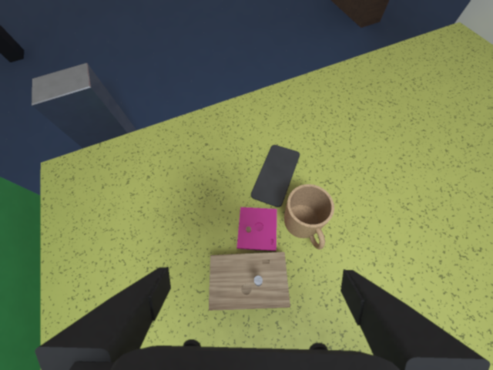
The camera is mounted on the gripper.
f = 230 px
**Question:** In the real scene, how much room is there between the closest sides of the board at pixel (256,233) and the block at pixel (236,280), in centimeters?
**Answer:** 0.7

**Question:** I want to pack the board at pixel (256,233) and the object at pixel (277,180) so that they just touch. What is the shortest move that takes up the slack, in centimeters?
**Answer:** 0.7

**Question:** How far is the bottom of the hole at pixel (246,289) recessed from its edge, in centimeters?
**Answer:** 0.6

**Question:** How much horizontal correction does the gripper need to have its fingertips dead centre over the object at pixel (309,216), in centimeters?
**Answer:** 17.1

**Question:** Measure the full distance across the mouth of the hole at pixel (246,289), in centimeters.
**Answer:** 1.9

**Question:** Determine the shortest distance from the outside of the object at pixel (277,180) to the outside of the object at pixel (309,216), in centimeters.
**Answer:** 1.6

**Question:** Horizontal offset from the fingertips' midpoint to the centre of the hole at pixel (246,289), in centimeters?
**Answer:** 2.1

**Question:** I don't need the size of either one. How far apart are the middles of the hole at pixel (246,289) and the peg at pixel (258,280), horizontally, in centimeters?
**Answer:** 2.5

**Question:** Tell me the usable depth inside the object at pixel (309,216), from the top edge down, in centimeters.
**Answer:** 9.0

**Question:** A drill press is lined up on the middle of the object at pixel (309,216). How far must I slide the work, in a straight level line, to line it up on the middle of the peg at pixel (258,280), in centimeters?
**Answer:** 15.8

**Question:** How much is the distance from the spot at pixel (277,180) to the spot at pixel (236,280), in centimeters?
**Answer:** 23.5

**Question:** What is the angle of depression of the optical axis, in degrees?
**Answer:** 64

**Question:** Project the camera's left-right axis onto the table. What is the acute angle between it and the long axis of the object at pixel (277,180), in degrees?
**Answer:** 68

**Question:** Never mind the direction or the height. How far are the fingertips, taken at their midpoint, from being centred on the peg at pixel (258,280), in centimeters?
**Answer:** 1.6

